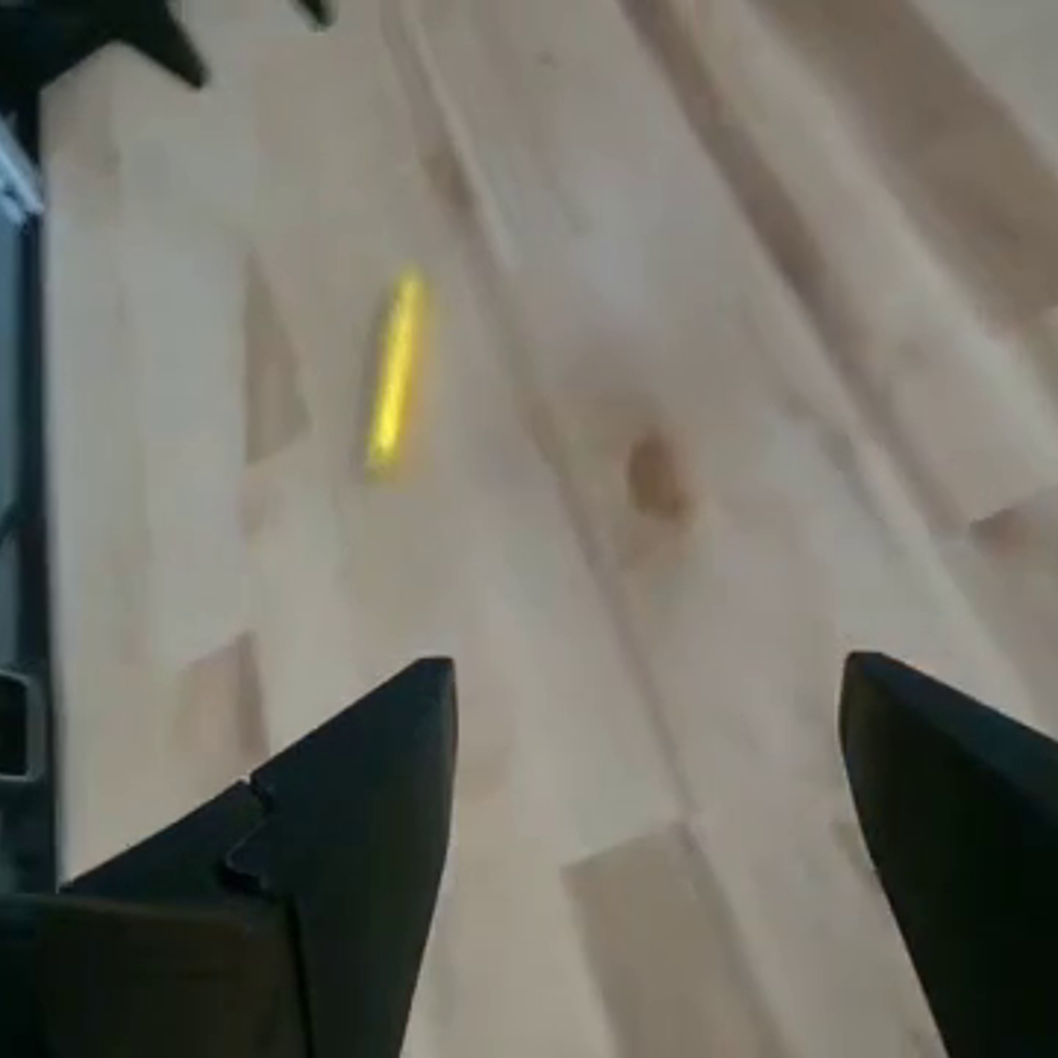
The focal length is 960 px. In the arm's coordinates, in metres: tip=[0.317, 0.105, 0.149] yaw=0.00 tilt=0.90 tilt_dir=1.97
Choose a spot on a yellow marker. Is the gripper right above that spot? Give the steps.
Yellow marker: pixel (407, 321)
Spot straight below the gripper: (892, 851)
Offset right in the image ≈ -0.151 m
Offset up in the image ≈ 0.199 m
Image right, in the arm's axes = (cos(yaw), sin(yaw)) = (cos(0.00), sin(0.00)) = (1.000, 0.000)
Image up, in the arm's axes = (-sin(yaw), cos(yaw)) = (0.000, 1.000)
Move = offset right × image right + offset up × image up = -0.151 × (1.000, 0.000) + 0.199 × (0.000, 1.000) = (-0.151, 0.199) m
Goal = tip + move = (0.317, 0.105) + (-0.151, 0.199) = (0.166, 0.304) m
Distance to move = √((-0.151)² + 0.199²) = 0.250 m
Lined up (within 0.02 m)? 0.250 ≥ 0.02, so no
